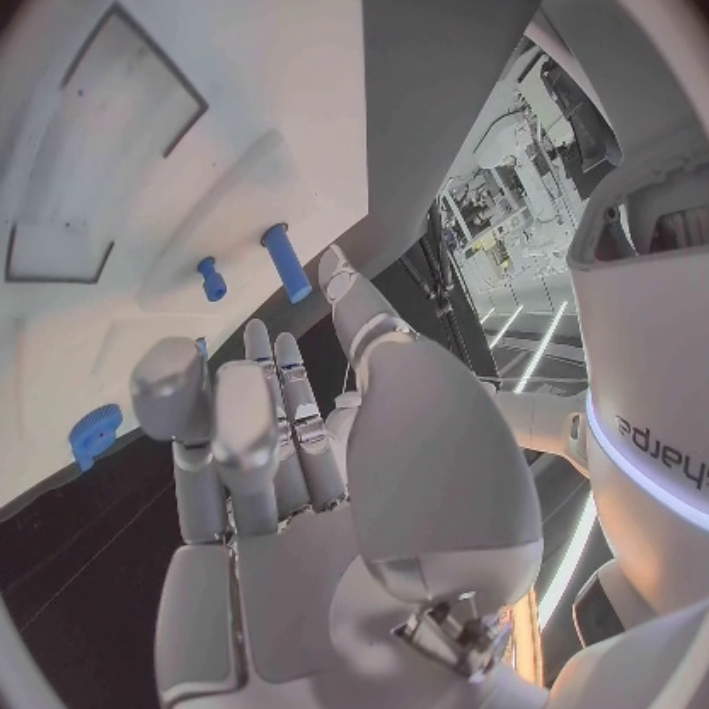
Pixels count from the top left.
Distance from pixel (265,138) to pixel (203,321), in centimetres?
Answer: 13.8 cm
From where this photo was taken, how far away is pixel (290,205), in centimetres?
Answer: 14.0 cm
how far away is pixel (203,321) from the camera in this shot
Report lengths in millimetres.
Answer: 174 mm
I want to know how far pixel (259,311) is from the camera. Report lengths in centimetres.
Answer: 26.9 cm
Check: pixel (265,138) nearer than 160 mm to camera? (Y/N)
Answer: Y
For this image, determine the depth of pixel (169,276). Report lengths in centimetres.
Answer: 10.3 cm
